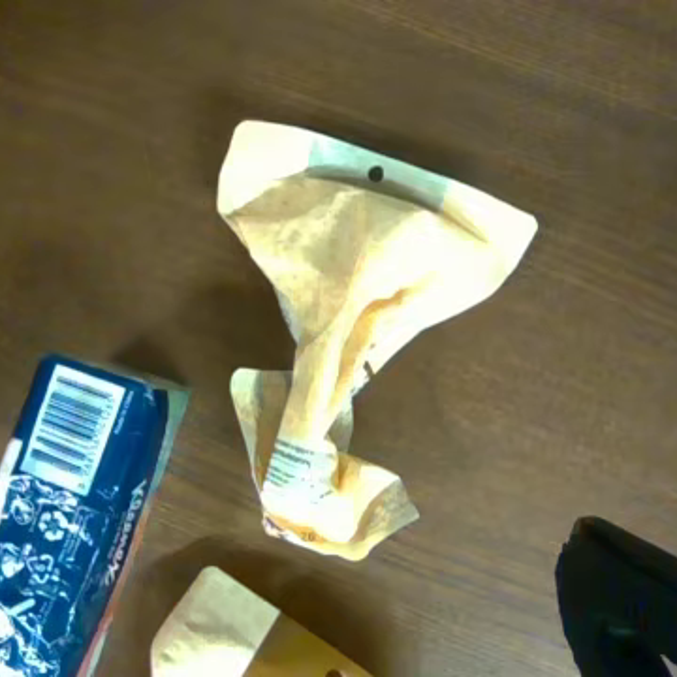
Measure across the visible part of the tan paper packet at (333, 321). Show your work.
Actual size ≈ 17.8 cm
Endpoints: (263, 515), (392, 160)
Size in the image = √((392 - 263)² + (515 - 160)²) = 378 px
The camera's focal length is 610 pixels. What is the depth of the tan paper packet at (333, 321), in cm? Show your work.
Distance from the camera = focal length × actual size / size in the image = 610 × 17.8 / 378 = 28.7 cm
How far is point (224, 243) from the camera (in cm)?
32.5
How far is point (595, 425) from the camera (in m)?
0.304
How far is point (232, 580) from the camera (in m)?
0.290
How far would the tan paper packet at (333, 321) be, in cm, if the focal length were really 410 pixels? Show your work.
Distance from the camera = focal length × actual size / size in the image = 410 × 17.8 / 378 = 19.3 cm
